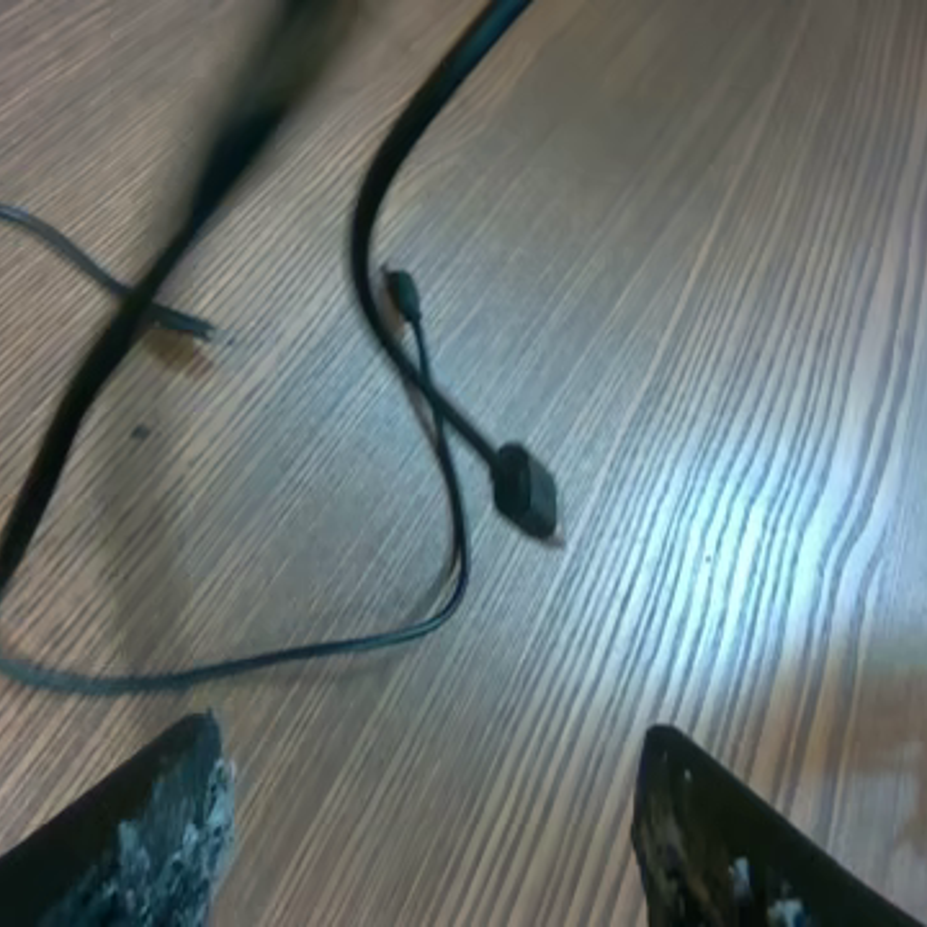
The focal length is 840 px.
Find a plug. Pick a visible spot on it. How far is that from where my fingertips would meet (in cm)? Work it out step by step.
Where the fingertips would meet: pixel (433, 761), depth ≈ 9.5 cm
Plug: pixel (524, 480), depth ≈ 31.3 cm
Forward = object depth - fingertip depth = 31.3 - 9.5 = 21.8 cm
Right of the fingertips ≈ 3.2 cm
Down from the fingertips ≈ -2.8 cm
Total distance = sqrt(forward^2 + right^2 + down^2) = sqrt(21.8^2 + 3.2^2 + (-2.8)^2) = 22.2 cm
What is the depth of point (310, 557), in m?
0.264
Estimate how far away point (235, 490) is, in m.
0.261
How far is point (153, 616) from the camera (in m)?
0.238
